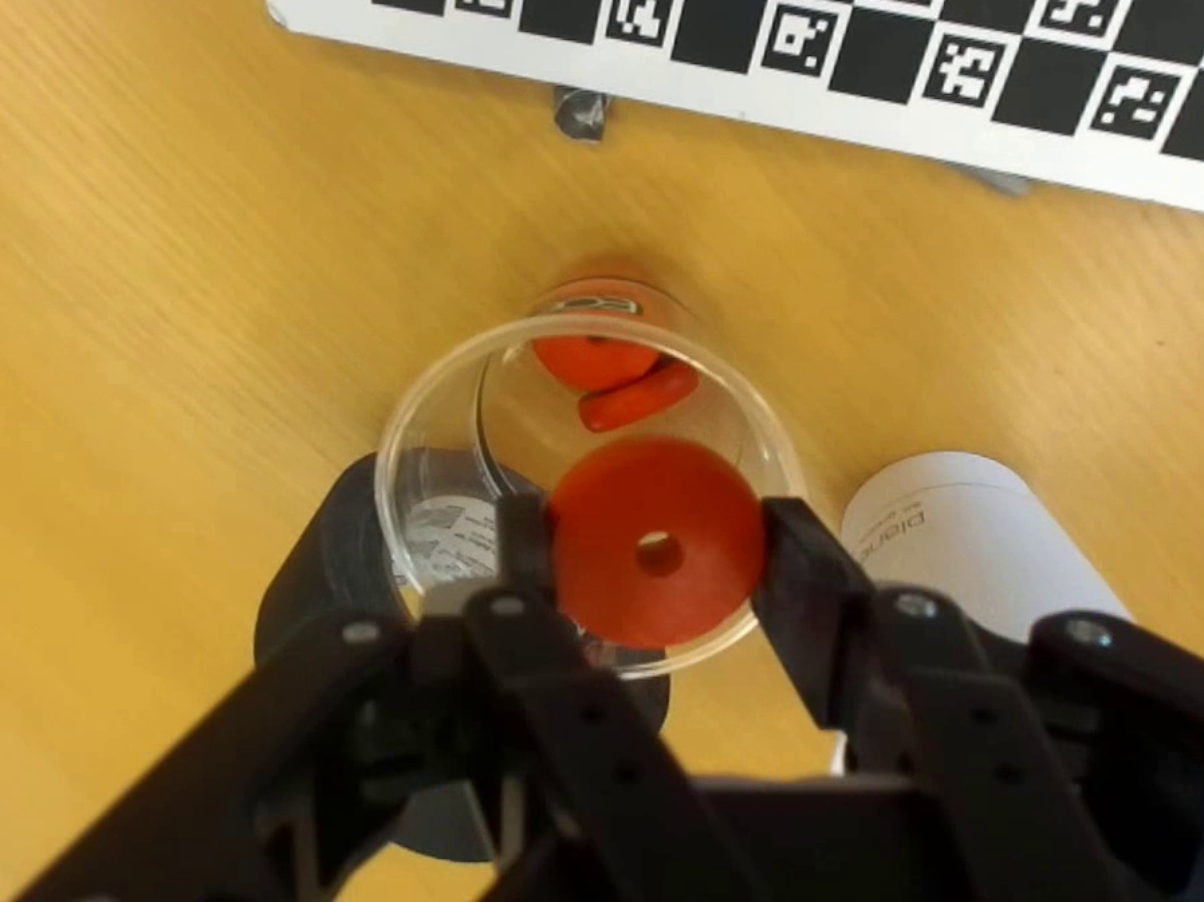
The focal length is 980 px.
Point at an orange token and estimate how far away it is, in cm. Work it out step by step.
Pixel: (653, 504)
Edge pixels: (656, 437), (656, 649)
Apparent span = 649 − 437 = 212 px
Real span ≈ 3.5 cm
Depth = focal length × real span / apparent span = 980 × 3.5 / 212 = 16.2 cm
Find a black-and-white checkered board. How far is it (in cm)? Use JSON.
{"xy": [1100, 62], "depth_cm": 23.4}
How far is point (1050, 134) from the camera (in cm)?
24.2
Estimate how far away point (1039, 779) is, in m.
0.088
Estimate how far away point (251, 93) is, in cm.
29.9
